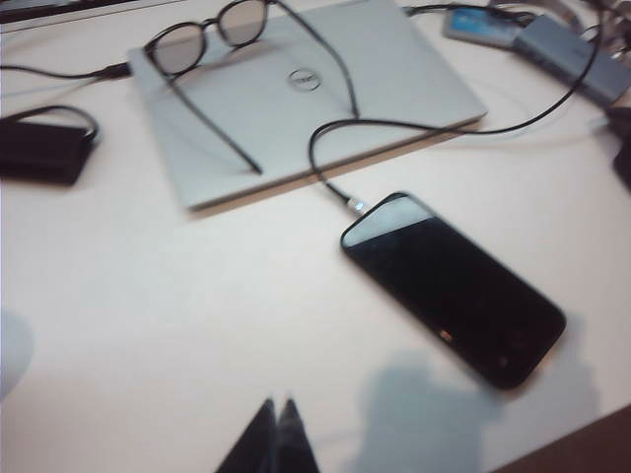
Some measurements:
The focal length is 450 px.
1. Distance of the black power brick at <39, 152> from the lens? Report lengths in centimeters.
36.5 cm
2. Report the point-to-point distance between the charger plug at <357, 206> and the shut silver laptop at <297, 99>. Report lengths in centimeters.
12.9 cm
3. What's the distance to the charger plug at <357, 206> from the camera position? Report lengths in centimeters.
37.0 cm
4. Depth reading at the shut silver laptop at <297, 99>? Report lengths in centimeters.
42.3 cm
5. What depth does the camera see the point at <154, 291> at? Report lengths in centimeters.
33.0 cm
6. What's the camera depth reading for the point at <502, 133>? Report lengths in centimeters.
43.2 cm
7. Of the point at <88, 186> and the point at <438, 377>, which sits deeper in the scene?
the point at <88, 186>
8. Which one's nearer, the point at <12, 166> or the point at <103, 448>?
the point at <103, 448>
